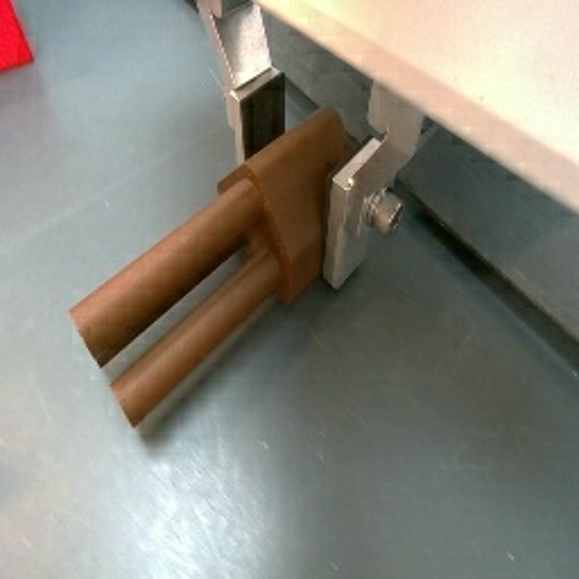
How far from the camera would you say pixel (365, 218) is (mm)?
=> Pixel (365, 218) sits about 114 mm away.
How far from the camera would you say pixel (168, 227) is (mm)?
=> Pixel (168, 227) sits about 155 mm away.
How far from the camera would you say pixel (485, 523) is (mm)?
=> Pixel (485, 523) sits about 104 mm away.
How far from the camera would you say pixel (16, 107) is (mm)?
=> Pixel (16, 107) sits about 195 mm away.
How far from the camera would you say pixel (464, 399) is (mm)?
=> Pixel (464, 399) sits about 122 mm away.
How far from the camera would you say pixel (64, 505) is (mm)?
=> Pixel (64, 505) sits about 103 mm away.
